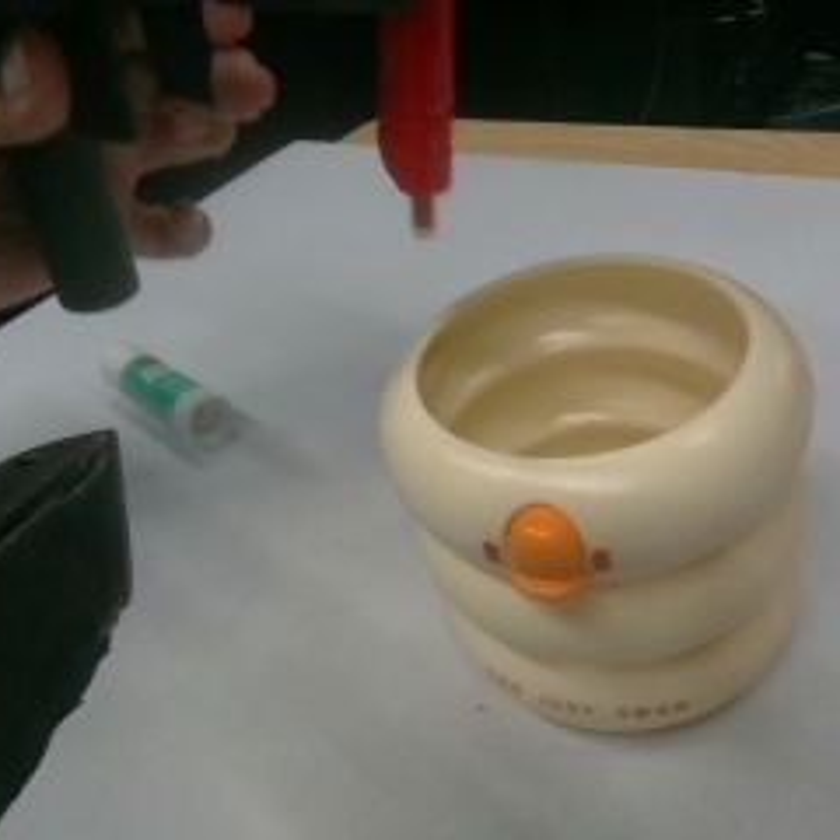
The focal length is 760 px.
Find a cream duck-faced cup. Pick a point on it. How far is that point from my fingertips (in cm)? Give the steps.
Where the fingertips would meet: pixel (472, 463), depth ≈ 11.2 cm
Cream duck-faced cup: pixel (600, 474), depth ≈ 15.0 cm
Forward = object depth - fingertip depth = 15.0 - 11.2 = 3.8 cm
Right of the fingertips ≈ 2.8 cm
Down from the fingertips ≈ 0.4 cm
Straight-line distance = √(forward² + right² + down²) = √(3.8² + 2.8² + 0.4²) = 4.7 cm
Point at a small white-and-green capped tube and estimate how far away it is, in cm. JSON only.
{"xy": [176, 400], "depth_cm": 35.4}
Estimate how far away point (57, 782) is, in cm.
24.4
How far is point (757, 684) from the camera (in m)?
0.209
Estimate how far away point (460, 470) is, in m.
0.161
